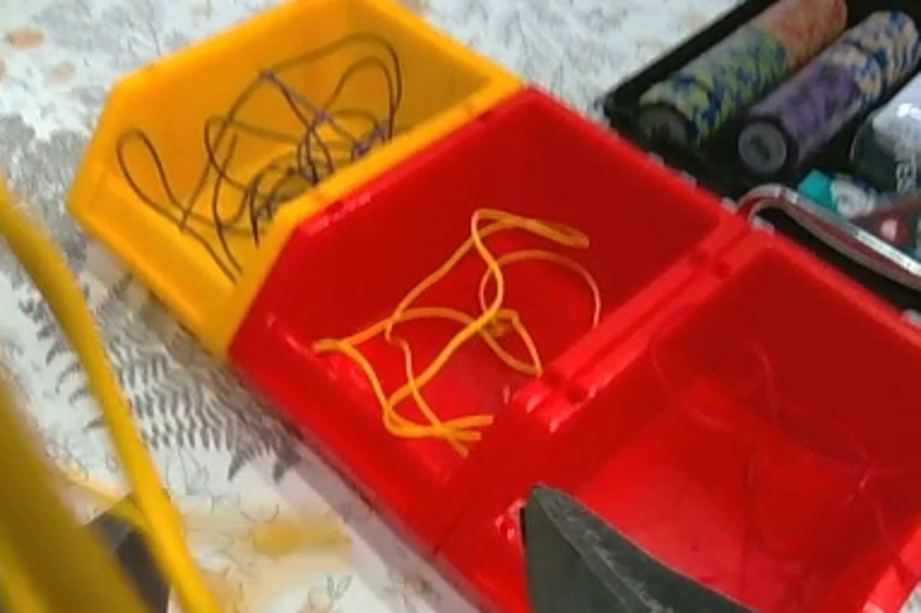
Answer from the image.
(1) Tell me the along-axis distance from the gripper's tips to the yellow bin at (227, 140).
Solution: 31 centimetres
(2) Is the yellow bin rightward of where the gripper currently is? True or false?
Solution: false
